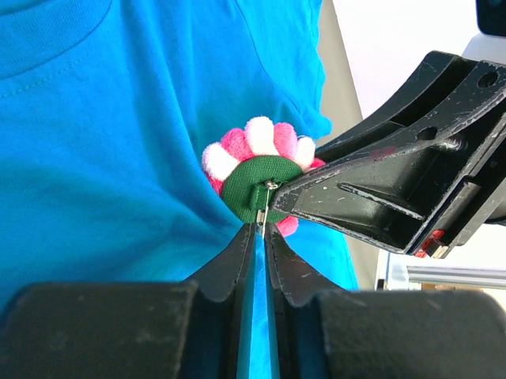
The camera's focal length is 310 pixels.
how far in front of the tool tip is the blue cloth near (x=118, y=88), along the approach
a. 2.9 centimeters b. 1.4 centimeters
a
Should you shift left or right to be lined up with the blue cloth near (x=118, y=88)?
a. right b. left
b
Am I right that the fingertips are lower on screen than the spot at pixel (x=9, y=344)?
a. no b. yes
a
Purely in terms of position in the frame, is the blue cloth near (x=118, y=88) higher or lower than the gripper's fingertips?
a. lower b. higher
b
